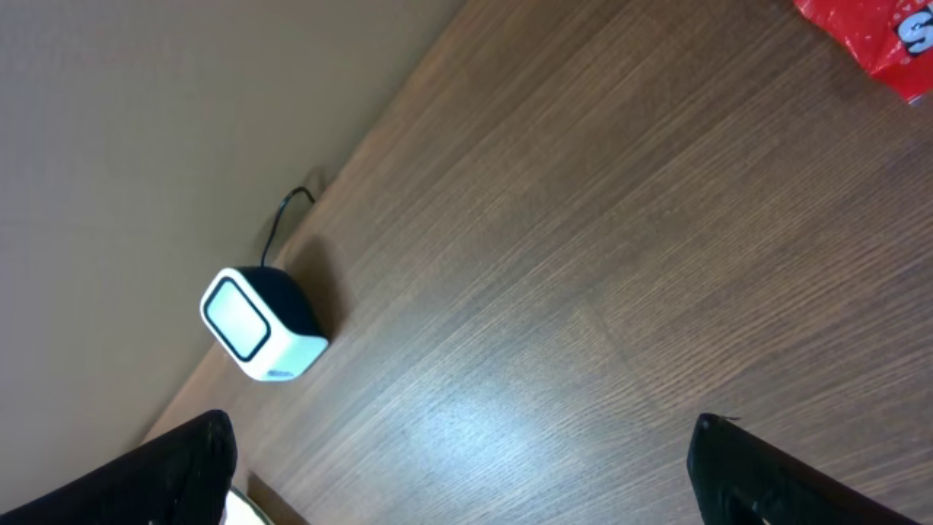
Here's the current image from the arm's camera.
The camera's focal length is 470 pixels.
For a straight-on approach to the red pouch at (882, 28), shift the end effector 229 mm to the right and 80 mm up.
